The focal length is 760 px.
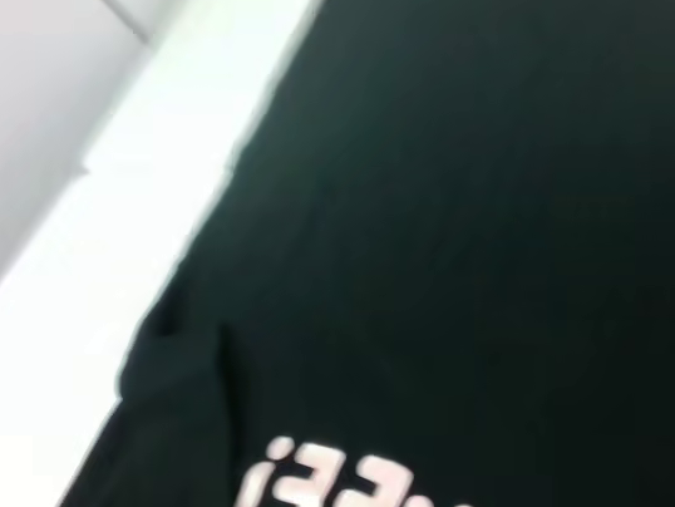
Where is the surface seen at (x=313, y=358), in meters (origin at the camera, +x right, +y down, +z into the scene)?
(-0.014, 0.061, 0.439)

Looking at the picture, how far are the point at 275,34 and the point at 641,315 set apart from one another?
1.588ft

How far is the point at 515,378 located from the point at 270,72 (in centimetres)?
41.9

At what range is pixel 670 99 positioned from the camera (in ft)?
1.325

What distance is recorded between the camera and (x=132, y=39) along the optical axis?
89.9 cm

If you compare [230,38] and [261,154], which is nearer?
[261,154]

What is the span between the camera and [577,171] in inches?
16.16

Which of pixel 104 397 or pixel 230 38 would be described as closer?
pixel 104 397

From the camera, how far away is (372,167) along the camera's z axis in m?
0.515

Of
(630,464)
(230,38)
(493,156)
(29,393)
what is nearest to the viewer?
(630,464)

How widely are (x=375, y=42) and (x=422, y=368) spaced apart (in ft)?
1.031

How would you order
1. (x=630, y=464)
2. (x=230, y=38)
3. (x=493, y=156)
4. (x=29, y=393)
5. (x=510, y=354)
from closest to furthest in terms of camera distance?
(x=630, y=464) → (x=510, y=354) → (x=493, y=156) → (x=29, y=393) → (x=230, y=38)

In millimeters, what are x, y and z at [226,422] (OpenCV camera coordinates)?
(-65, 100, 447)

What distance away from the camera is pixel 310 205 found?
528mm

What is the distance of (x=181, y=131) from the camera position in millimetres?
717

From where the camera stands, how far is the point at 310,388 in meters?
0.427

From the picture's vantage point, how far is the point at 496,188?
17.23 inches

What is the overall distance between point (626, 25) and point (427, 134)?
133mm

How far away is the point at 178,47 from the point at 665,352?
65.9 centimetres

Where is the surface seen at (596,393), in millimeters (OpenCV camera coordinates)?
(111, 60, 330)

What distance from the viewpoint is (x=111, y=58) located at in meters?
0.884

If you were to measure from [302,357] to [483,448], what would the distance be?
0.442 feet
